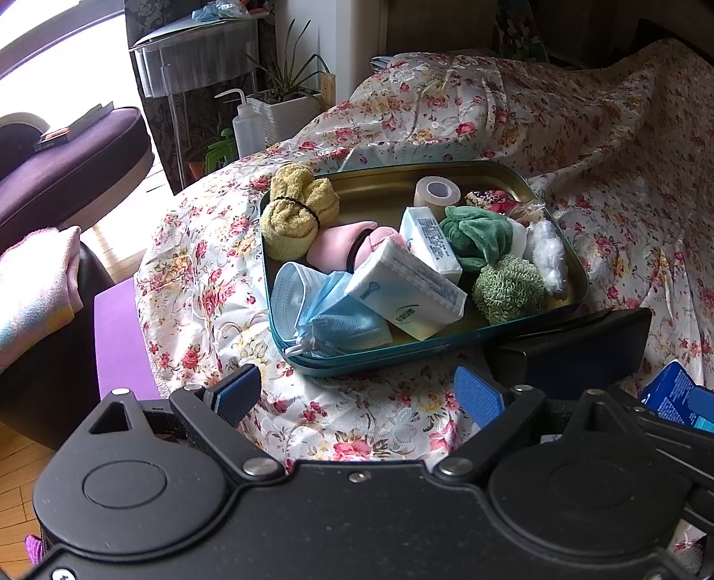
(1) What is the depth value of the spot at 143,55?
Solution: 51.7 cm
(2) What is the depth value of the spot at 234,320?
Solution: 28.0 cm
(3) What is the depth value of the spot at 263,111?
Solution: 59.6 cm
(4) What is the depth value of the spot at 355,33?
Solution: 44.5 cm
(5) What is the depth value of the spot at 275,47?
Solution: 72.1 cm
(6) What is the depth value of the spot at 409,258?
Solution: 23.2 cm
